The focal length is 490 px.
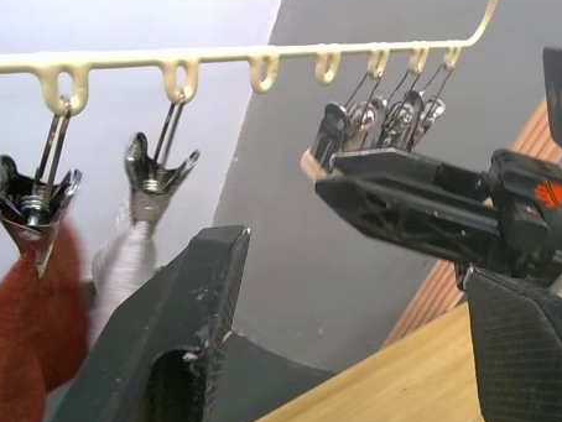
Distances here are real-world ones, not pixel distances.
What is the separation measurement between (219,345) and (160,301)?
0.01 metres

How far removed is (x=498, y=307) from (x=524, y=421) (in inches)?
0.85

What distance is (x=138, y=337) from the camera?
2.62 inches

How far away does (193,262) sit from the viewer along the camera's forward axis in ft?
0.27

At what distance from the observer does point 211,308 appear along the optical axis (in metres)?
0.07

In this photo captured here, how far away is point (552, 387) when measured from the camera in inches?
2.59

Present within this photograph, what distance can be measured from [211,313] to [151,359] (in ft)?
0.03

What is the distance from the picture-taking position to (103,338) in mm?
68

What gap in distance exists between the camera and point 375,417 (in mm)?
383

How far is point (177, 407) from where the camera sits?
6.6cm

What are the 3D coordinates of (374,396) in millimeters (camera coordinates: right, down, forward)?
(80, 159, 403)

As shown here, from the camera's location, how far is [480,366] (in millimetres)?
92

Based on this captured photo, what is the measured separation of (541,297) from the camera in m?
0.08

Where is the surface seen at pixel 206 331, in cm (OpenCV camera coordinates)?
(-1.0, 1.6, 6.7)

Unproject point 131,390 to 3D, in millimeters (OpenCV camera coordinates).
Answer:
(-19, 22, 61)
